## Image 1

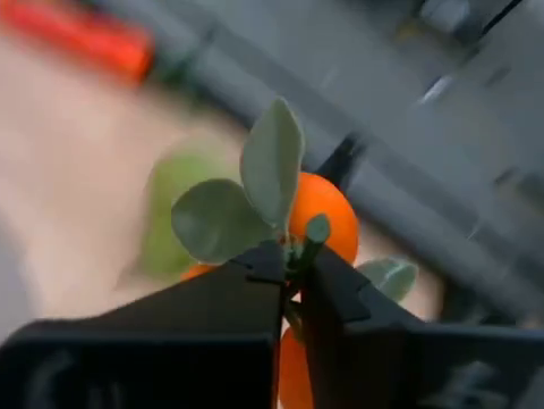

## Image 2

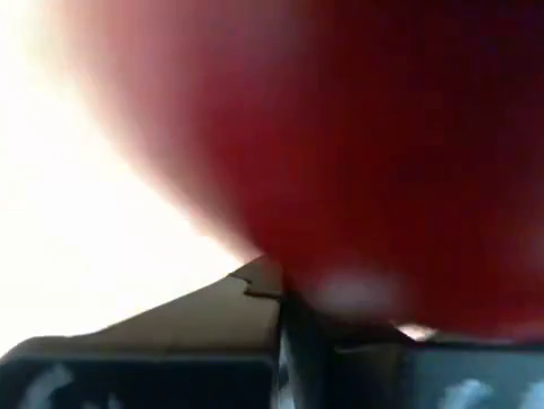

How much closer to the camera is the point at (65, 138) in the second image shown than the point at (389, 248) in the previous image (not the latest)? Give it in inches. 14.0 in
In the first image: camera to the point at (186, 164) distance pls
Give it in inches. roughly 11.5 in
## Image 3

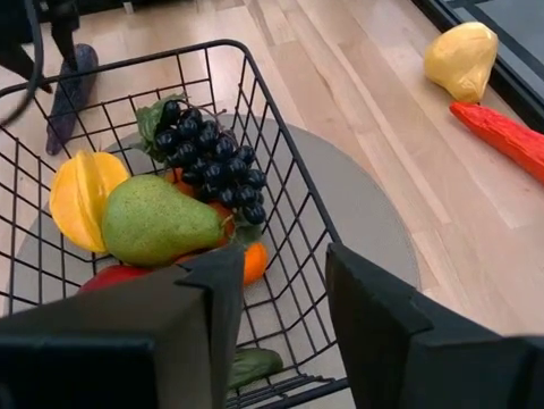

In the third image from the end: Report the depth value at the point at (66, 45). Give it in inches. roughly 12.8 in
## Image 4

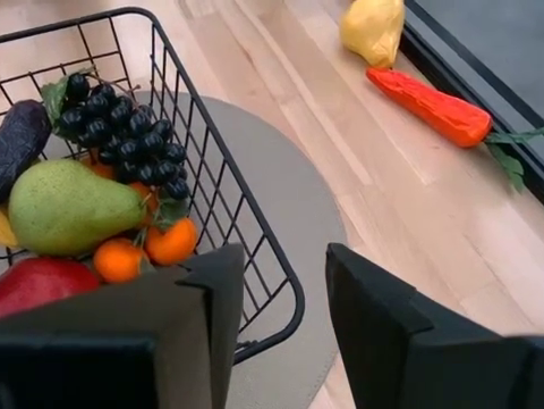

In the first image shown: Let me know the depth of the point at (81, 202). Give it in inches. roughly 11.0 in
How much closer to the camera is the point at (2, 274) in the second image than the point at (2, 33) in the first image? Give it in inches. 8.9 in
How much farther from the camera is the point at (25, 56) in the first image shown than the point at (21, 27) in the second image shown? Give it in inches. 10.0 in
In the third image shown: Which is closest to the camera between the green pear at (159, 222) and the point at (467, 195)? the green pear at (159, 222)
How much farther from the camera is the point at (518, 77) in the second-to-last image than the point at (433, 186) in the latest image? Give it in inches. 2.5 in
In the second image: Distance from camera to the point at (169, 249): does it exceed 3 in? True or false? true
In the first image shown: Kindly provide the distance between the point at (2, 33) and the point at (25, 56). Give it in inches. roughly 1.2 in
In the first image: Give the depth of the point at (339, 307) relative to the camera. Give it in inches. roughly 2.7 in
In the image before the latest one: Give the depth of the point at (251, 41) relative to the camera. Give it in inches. roughly 21.0 in
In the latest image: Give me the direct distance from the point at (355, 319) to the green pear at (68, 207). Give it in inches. roughly 9.4 in
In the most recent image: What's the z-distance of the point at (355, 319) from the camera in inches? roughly 3.3 in
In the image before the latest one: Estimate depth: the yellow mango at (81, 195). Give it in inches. roughly 11.9 in
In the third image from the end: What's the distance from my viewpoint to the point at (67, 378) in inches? roughly 1.3 in
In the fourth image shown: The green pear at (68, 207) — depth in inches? roughly 9.9 in
